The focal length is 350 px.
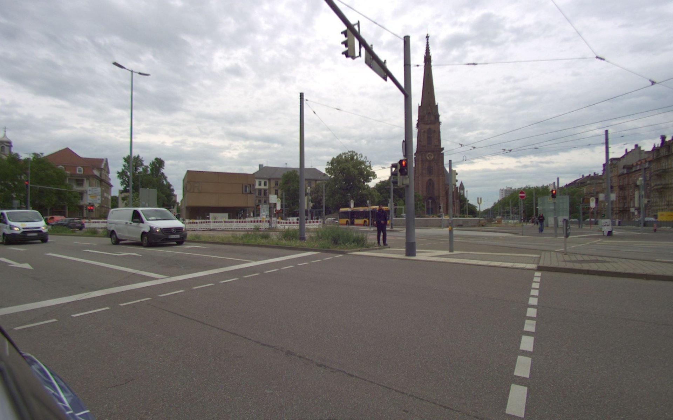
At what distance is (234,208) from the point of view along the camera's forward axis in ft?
169

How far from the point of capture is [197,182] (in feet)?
155

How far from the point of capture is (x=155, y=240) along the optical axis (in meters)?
16.8

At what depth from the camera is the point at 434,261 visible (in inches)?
380

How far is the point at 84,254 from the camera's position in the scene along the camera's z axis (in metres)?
13.3

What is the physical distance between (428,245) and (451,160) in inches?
177

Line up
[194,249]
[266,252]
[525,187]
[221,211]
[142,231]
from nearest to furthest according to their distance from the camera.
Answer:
[266,252] → [194,249] → [142,231] → [525,187] → [221,211]

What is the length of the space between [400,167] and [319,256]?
3957 millimetres

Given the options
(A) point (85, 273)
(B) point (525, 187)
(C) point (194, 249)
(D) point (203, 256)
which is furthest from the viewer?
(B) point (525, 187)

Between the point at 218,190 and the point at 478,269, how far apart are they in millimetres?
44642

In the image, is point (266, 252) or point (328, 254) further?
point (266, 252)

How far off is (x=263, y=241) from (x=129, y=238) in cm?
677

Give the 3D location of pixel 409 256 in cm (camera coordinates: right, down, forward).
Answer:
(243, 145, 1089)

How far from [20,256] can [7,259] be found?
0.95 metres

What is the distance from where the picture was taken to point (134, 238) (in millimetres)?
16911

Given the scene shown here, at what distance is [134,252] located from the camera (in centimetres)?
1370

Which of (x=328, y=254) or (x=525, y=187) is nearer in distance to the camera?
(x=328, y=254)

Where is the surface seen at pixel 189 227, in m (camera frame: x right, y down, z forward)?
(-16.65, 2.11, 40.93)

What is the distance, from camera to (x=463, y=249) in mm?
14163

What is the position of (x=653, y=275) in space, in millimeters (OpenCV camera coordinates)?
(6569, 1318, 7118)

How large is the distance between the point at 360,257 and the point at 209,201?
40.9 metres

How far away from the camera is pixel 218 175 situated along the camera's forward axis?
159 ft
